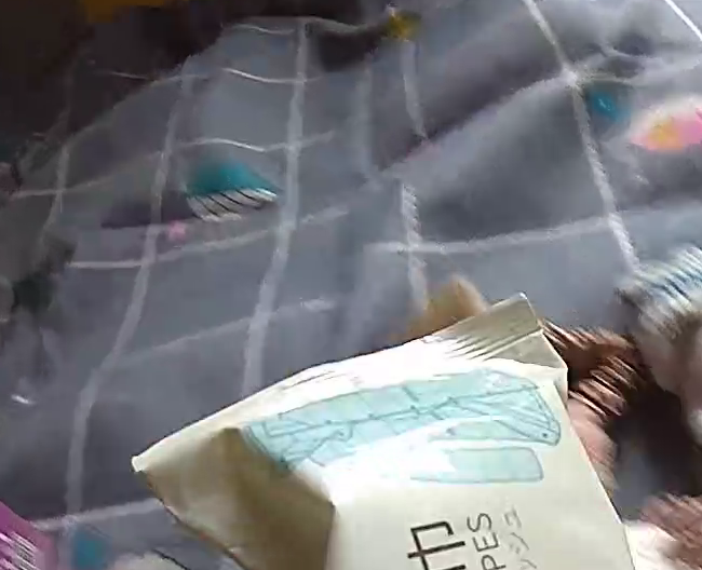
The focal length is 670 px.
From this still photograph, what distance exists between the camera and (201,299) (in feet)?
1.35

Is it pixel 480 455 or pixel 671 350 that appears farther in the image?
pixel 671 350

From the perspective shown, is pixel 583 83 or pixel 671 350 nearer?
pixel 671 350

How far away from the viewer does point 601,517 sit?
9.2 centimetres

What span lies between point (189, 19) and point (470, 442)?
0.77m

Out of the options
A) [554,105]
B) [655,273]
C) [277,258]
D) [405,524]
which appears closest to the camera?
[405,524]

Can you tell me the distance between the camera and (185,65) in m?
0.61

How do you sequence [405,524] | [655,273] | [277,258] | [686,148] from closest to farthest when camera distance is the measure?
[405,524]
[655,273]
[686,148]
[277,258]

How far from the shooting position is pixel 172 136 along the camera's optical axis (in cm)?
53.7

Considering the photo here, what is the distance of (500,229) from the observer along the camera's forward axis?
0.34 m

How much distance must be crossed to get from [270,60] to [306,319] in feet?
1.18

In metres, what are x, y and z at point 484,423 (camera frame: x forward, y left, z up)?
(0.100, -0.021, -0.022)

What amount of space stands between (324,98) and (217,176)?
0.413ft

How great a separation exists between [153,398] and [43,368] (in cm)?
12.0

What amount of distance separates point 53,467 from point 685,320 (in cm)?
32.5

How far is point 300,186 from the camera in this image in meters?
0.49

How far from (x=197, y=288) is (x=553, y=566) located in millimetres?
363

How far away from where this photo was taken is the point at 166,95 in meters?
0.58

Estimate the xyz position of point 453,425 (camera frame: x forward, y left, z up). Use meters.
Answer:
(0.099, -0.016, -0.022)

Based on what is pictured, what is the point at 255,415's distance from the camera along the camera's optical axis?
0.336ft

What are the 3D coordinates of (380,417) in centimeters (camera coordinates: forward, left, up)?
(10.1, -0.5, -2.0)

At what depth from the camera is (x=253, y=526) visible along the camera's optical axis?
0.10 meters

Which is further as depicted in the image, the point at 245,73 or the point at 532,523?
the point at 245,73
